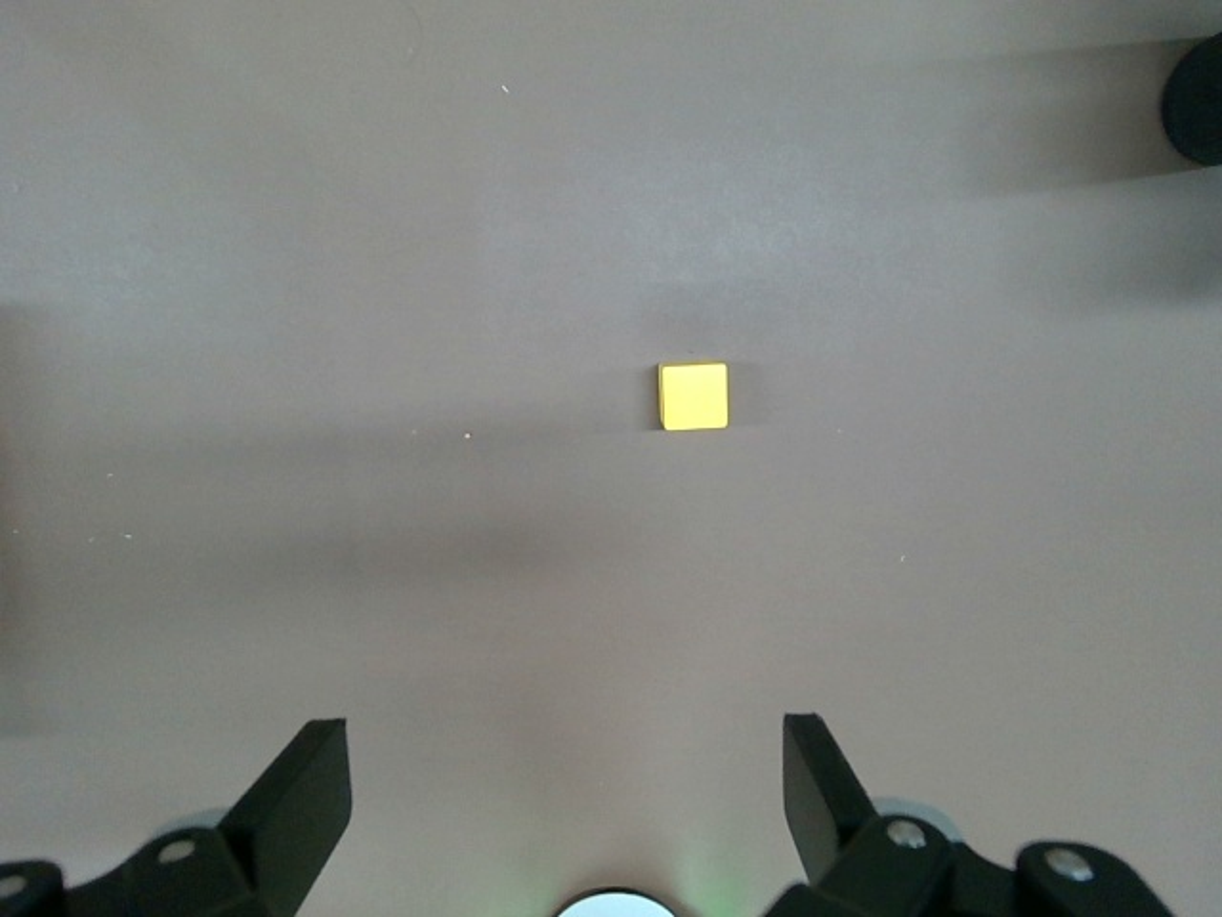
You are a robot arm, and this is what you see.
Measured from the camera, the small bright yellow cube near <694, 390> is 570 mm away.
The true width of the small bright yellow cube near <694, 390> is 53 mm.
